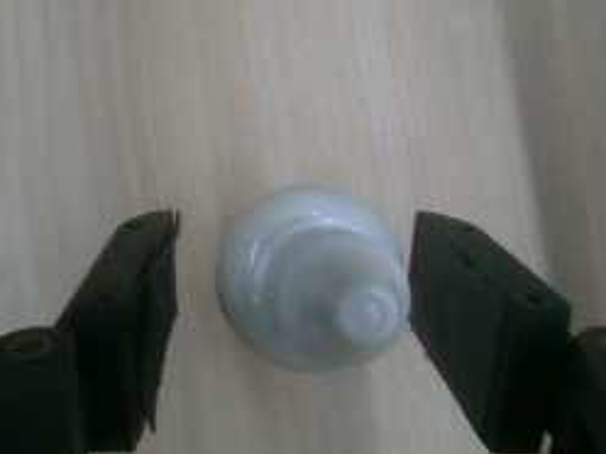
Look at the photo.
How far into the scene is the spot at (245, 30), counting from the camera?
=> 13.4 centimetres
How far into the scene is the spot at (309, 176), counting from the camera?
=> 13.8 centimetres
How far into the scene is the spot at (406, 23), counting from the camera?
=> 14.0 centimetres
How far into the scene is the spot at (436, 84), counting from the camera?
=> 14.2 centimetres
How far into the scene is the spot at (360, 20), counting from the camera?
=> 13.8 centimetres
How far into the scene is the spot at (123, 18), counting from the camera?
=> 13.0 centimetres
